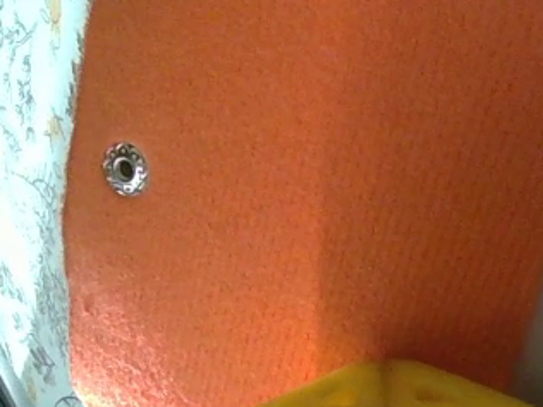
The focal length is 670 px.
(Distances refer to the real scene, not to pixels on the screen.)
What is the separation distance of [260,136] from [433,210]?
28 millimetres

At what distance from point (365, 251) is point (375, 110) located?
0.019 meters

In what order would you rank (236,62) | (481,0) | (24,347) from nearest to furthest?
(481,0), (236,62), (24,347)

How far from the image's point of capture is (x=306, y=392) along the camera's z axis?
0.271ft

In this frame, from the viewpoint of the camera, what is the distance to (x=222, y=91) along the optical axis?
98mm

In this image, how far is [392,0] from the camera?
7.9 cm

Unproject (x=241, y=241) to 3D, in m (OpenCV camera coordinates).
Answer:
(-0.004, 0.005, 0.103)

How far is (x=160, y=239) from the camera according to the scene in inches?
4.46

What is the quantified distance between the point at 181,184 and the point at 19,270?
10.29 inches

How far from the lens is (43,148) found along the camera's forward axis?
28.1 centimetres

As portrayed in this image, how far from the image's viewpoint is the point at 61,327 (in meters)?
0.296

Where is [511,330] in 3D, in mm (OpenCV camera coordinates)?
(30, 16, 83)

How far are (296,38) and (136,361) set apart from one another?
0.066 m

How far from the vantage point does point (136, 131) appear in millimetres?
111

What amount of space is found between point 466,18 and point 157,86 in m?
0.051

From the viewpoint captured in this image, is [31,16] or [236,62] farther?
[31,16]

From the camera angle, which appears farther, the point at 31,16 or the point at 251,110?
the point at 31,16

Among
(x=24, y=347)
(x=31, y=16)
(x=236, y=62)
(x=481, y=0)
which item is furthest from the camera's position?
(x=24, y=347)

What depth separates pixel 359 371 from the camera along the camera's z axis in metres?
0.087

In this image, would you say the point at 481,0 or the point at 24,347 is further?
the point at 24,347

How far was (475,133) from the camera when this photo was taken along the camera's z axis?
0.077 m

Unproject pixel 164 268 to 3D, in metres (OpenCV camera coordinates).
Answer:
(-0.017, 0.010, 0.114)
